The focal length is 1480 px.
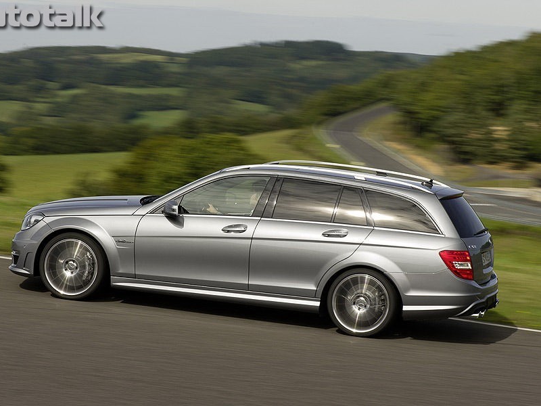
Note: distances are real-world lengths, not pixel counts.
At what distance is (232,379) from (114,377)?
0.93 meters

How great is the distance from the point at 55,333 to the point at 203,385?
8.06 ft

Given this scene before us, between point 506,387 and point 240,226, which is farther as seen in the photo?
point 240,226

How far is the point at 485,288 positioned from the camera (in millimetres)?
14614

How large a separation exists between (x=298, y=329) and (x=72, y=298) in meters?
2.38

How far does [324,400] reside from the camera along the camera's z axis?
34.4 feet

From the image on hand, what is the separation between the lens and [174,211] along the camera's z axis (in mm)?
14922

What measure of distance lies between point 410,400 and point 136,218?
5263 mm

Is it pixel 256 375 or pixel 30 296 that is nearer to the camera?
pixel 256 375

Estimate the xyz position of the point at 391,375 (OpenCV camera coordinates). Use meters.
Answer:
(0.98, 1.40, 12.05)

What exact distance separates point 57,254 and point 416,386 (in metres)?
5.24

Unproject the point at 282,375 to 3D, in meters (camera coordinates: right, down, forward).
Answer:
(0.09, 1.34, 11.52)

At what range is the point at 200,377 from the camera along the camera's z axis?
36.4 feet

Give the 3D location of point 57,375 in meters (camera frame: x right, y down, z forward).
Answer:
(-1.53, 1.24, 10.63)

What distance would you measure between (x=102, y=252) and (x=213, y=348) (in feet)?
9.96

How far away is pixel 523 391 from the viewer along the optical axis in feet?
38.5

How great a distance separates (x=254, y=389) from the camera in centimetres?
1074

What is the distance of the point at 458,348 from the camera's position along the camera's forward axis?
1435 centimetres

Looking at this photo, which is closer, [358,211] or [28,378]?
[28,378]

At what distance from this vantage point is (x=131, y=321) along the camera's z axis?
1408 cm

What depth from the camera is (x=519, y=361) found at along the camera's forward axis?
13607mm
